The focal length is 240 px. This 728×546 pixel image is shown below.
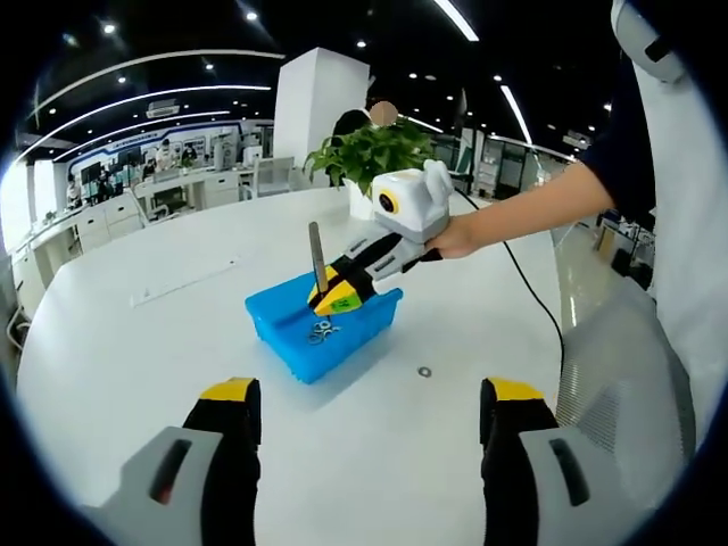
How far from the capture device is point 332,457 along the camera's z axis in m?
0.159

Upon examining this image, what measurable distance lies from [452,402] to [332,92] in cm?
364.0

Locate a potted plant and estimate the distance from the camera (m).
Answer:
(381, 148), 0.577 m

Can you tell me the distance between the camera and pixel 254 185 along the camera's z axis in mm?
2213

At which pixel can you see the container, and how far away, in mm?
(291, 330), 294 mm

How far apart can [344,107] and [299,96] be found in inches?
26.69

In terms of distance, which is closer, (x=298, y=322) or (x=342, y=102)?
(x=298, y=322)

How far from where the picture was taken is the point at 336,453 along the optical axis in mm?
163

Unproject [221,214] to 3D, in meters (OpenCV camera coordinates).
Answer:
(-0.548, -0.221, 0.753)

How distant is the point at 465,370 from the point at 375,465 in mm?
157

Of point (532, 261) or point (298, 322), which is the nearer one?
point (298, 322)

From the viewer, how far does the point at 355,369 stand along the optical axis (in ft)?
0.833

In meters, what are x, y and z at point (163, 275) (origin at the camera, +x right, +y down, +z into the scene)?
(-0.429, 0.004, 0.365)

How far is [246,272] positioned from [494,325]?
1.454ft

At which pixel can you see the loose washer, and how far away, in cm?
(424, 372), 25.5 cm

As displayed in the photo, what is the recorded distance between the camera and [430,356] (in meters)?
0.277

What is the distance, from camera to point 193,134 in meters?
3.679

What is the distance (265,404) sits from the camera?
197 millimetres

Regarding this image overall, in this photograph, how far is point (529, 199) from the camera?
234mm

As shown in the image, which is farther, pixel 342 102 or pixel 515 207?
pixel 342 102
